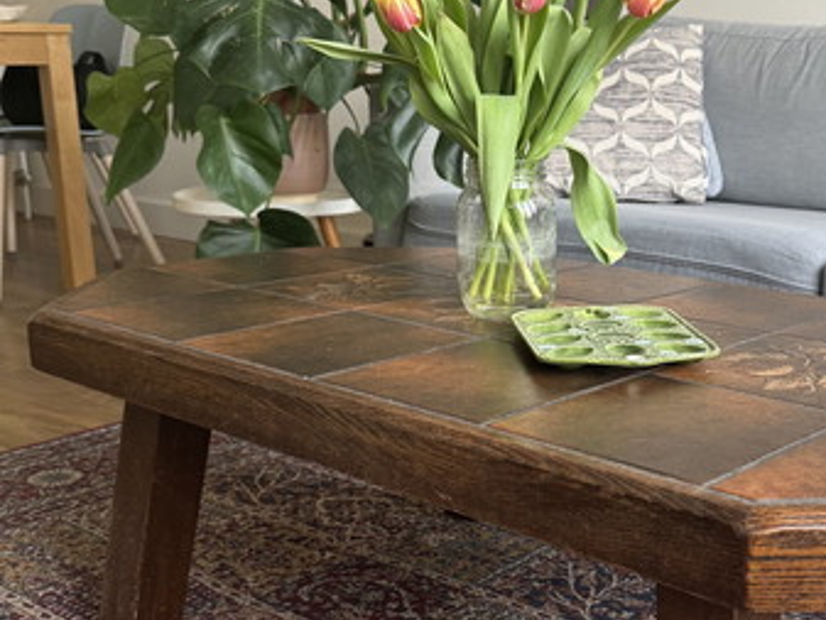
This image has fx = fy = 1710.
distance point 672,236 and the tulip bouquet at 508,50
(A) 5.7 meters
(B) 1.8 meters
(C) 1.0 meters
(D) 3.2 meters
C

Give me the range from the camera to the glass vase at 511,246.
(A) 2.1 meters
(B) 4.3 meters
A

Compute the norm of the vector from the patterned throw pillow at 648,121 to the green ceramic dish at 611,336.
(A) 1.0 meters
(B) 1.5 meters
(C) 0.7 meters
B

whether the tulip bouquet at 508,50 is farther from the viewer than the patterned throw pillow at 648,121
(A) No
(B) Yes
A

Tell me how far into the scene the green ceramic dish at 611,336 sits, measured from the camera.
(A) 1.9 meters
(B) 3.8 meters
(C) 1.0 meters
A

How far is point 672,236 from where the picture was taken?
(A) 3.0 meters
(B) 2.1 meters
A

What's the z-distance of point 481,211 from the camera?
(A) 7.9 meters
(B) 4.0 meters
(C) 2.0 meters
C

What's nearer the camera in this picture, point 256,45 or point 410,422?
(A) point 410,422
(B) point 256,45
A

